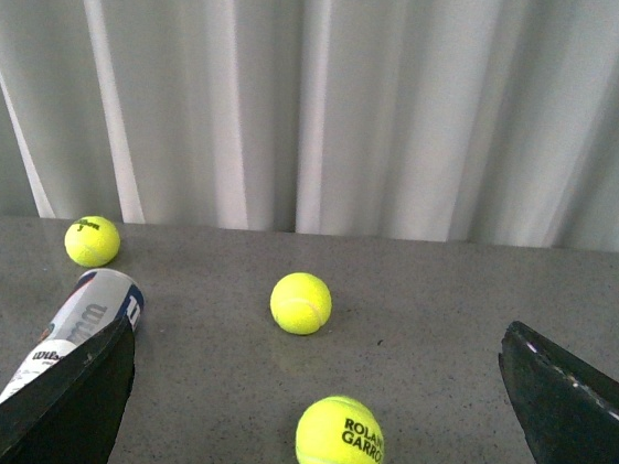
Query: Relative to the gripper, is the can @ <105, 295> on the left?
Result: Yep
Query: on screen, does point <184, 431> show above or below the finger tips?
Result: Below
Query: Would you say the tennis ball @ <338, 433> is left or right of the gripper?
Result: right
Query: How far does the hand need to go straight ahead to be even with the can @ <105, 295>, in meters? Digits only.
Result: 0.274
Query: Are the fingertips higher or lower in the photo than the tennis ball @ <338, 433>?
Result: Higher
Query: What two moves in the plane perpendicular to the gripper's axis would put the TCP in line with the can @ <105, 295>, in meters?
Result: left 0.179, down 0.207
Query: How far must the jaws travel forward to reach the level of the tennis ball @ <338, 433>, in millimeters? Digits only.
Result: 122
